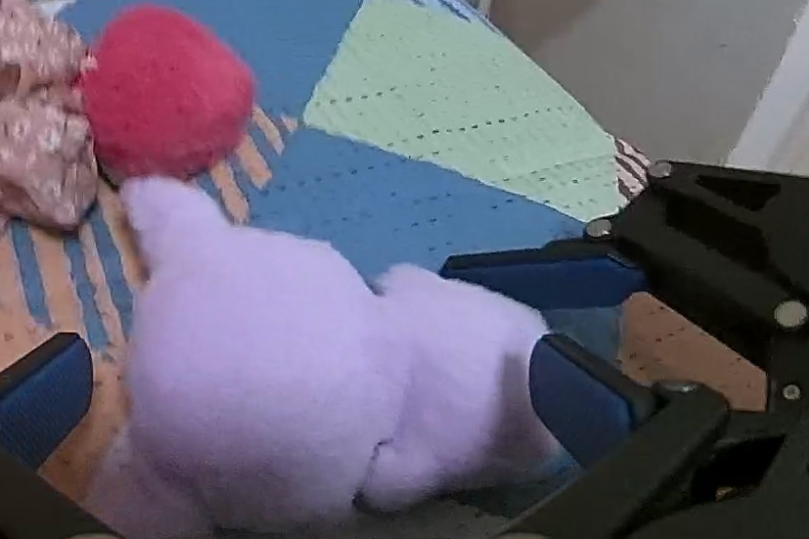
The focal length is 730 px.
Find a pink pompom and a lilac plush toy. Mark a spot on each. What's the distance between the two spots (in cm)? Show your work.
Pink pompom: pixel (167, 99), depth ≈ 21.2 cm
Lilac plush toy: pixel (292, 395), depth ≈ 13.4 cm
Offset across the image ≈ 7.4 cm
Depth offset = 21.2 − 13.4 = 7.8 cm
Distance = √(offset across the image² + depth offset²) = √(7.4² + 7.8²) = 10.8 cm
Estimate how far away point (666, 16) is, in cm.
80.3
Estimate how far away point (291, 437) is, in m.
0.132
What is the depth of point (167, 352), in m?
0.141
